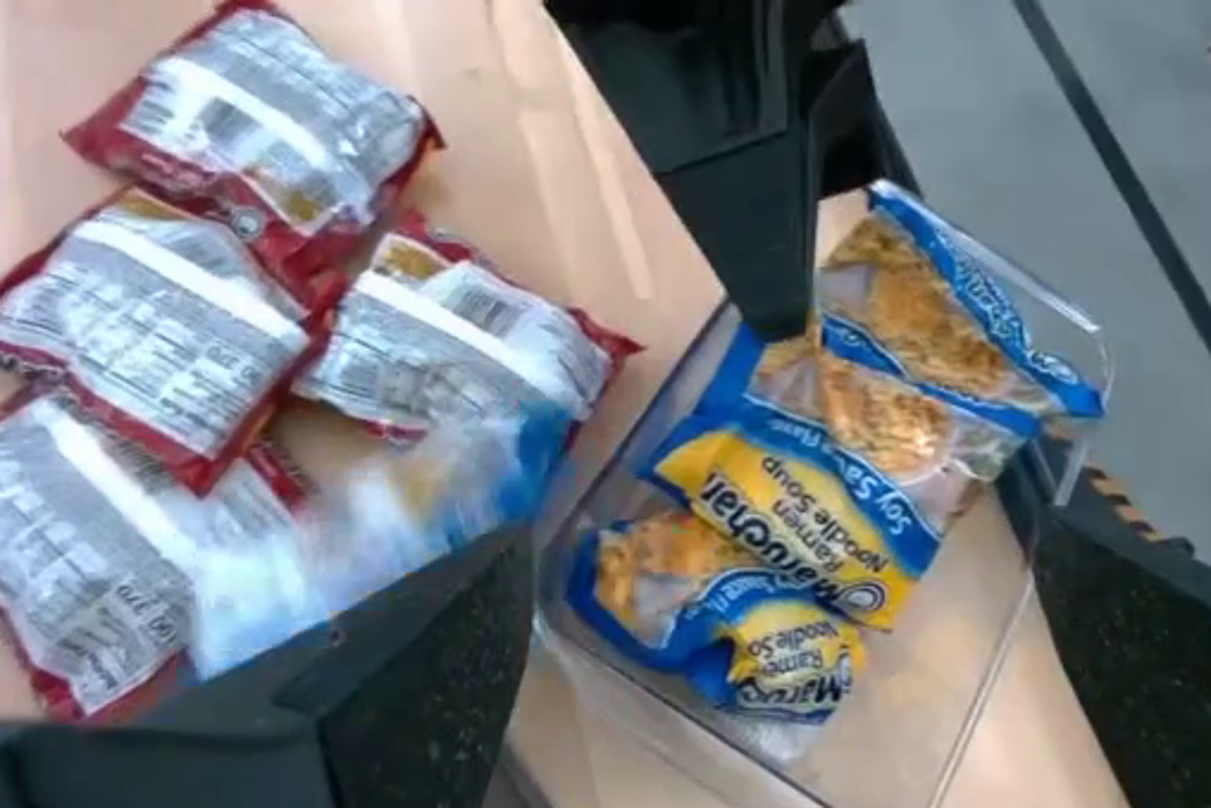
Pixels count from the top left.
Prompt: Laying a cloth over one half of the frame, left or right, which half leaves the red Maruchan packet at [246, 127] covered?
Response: Left

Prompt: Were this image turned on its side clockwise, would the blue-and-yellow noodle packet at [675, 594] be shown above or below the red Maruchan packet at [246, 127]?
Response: Below

